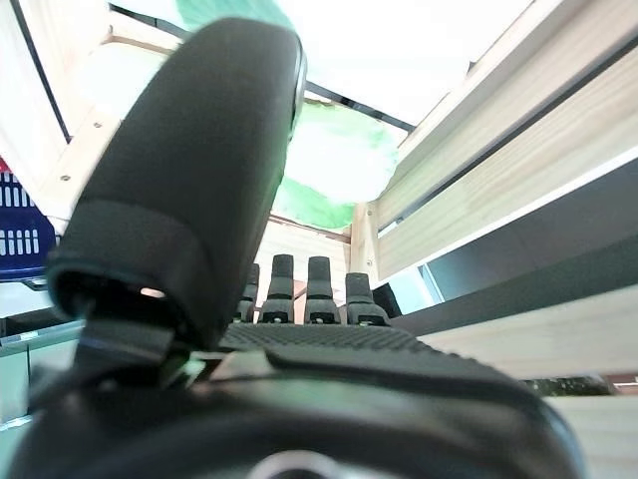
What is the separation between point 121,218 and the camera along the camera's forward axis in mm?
53

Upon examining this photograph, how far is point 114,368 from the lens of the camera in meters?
0.05

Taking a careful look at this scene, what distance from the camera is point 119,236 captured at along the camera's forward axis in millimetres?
52

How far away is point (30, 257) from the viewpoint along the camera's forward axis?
703mm

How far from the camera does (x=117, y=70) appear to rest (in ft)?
0.88

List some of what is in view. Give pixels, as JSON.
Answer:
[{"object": "green leaves", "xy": [333, 164]}]
